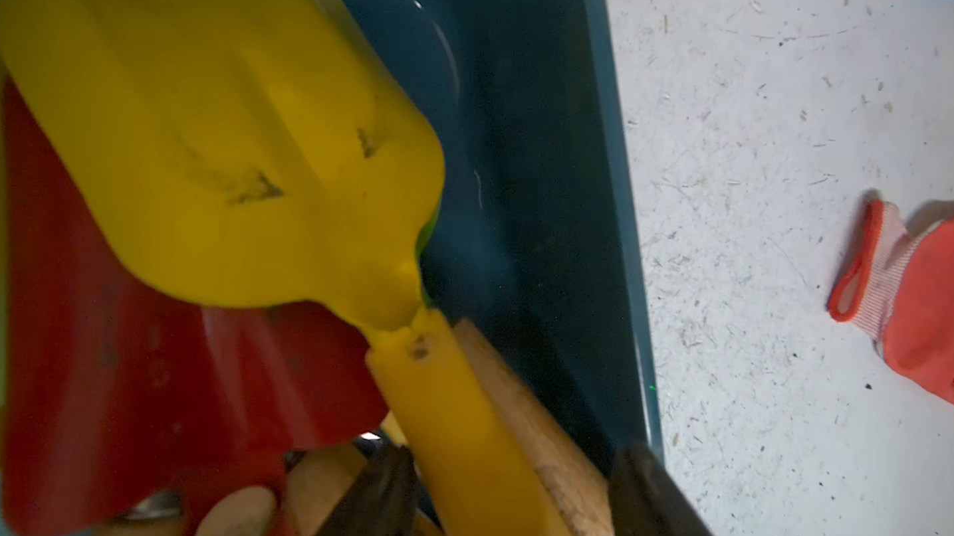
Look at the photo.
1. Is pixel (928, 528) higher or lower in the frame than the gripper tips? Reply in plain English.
In the frame, pixel (928, 528) appears lower than the gripper tips.
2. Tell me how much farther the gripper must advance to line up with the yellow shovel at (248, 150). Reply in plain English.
Along the tool axis, the yellow shovel at (248, 150) sits beyond the tool tip by 1.9 cm.
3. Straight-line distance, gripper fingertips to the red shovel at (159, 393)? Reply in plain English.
Measured from the fingertips, the red shovel at (159, 393) is 7.1 cm away.
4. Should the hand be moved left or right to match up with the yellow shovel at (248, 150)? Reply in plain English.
With the gripper as reference, the yellow shovel at (248, 150) sits to the left.
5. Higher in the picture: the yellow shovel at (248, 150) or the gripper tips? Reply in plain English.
In the picture, the yellow shovel at (248, 150) appears higher than the gripper tips.
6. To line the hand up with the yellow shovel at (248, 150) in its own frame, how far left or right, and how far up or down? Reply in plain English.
The in-plane displacement from the gripper axis to the yellow shovel at (248, 150) amounts to 5.2 cm left and 6.0 cm up.
